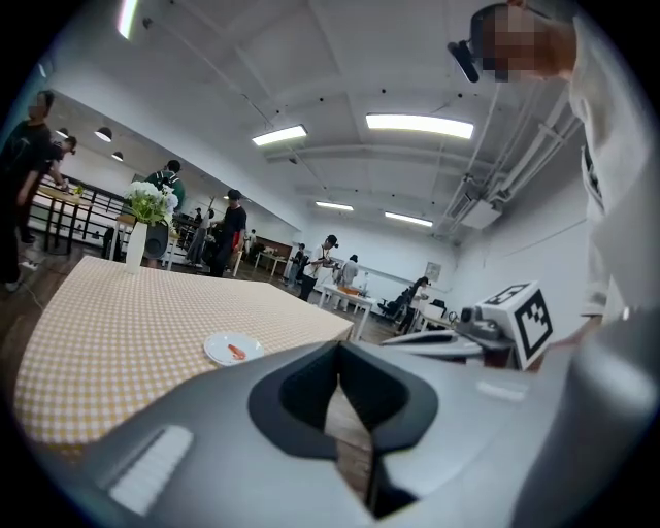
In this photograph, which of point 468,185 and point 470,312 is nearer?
point 470,312

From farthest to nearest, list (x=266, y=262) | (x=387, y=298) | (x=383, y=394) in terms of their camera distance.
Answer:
(x=266, y=262) > (x=387, y=298) > (x=383, y=394)

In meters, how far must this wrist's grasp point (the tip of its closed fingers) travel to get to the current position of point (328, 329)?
0.668

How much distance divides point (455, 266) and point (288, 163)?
19.539 feet

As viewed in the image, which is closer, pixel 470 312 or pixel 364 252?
pixel 470 312

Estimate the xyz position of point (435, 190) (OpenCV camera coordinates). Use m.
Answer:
(2.352, -1.663, 2.985)

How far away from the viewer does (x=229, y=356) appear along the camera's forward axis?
0.296 metres

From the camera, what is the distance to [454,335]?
0.152 metres

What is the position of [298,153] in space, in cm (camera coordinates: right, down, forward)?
(-83.2, -270.4, 331.9)

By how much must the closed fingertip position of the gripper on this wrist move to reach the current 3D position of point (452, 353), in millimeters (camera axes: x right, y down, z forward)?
(106, 32, 4)

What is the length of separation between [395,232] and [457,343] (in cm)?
522.9

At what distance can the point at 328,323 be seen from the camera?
816 mm

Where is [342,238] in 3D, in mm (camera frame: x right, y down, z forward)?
(360, -839, 5311)

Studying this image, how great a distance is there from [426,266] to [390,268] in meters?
1.161

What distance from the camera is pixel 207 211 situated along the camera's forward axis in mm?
2676

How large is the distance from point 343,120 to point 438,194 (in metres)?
2.613

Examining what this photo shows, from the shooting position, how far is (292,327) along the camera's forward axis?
2.006 feet

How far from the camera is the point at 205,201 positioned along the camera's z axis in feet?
15.198

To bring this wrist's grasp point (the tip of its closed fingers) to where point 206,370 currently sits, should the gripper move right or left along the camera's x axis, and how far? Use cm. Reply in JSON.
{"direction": "left", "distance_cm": 26.3}

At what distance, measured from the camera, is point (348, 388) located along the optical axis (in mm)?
86

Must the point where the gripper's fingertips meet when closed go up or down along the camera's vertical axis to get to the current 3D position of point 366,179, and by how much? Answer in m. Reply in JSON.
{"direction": "up", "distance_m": 2.185}

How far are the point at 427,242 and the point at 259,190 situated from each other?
5.376 meters

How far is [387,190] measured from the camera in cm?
376.9

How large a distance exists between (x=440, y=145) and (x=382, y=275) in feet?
12.422

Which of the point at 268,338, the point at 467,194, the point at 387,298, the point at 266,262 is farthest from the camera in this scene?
the point at 266,262

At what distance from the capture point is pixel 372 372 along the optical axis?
72 mm

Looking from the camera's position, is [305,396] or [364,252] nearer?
[305,396]
